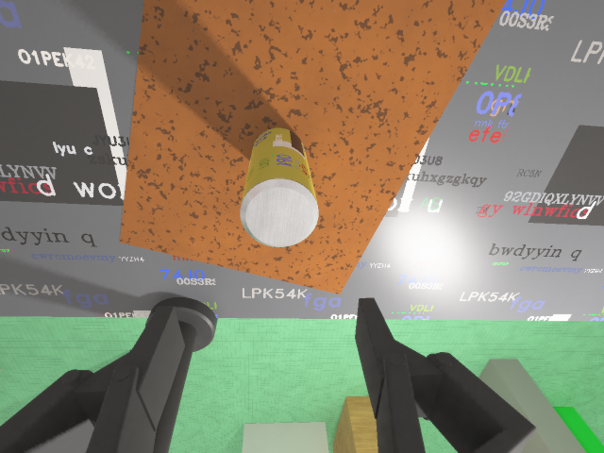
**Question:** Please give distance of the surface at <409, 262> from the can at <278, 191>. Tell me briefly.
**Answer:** 0.272 meters or so.

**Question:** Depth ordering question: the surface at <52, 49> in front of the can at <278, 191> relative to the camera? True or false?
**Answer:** false

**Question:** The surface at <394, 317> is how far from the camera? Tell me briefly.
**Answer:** Maybe 0.467 meters.

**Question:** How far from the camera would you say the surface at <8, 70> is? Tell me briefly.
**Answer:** It's 0.272 meters away.

